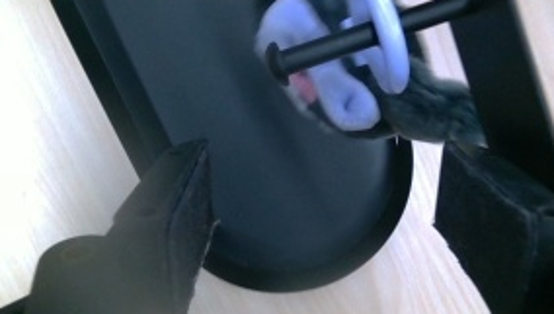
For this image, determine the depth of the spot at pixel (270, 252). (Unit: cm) It's about 28.1 centimetres away.
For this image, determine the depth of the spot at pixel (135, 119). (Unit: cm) It's about 26.8 centimetres away.
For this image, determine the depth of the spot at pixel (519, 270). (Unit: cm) It's about 6.8 centimetres away.
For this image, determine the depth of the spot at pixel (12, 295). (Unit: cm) It's about 28.8 centimetres away.
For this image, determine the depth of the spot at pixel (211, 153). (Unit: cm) It's about 27.2 centimetres away.
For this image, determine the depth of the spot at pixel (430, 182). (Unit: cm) It's about 27.8 centimetres away.
